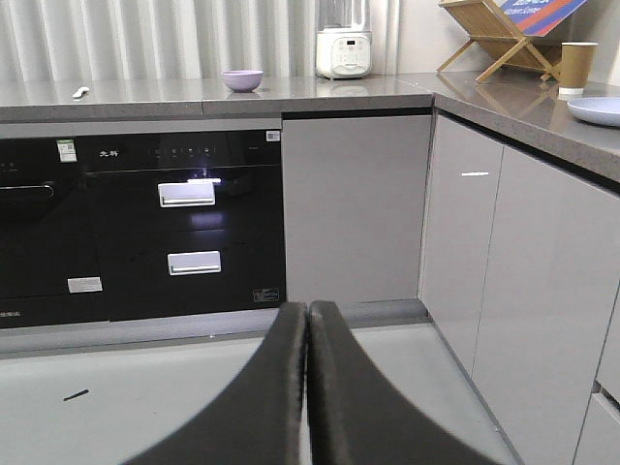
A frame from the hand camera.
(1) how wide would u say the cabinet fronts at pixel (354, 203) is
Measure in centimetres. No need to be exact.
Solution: 46 centimetres.
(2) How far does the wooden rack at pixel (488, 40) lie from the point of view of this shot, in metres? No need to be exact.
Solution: 1.76 metres.
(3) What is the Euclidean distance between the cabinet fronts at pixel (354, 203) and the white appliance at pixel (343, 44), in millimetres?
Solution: 619 millimetres.
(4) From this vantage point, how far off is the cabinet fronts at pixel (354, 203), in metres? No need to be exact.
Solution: 1.55 metres.
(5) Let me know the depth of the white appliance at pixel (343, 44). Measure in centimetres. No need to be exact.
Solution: 175 centimetres.
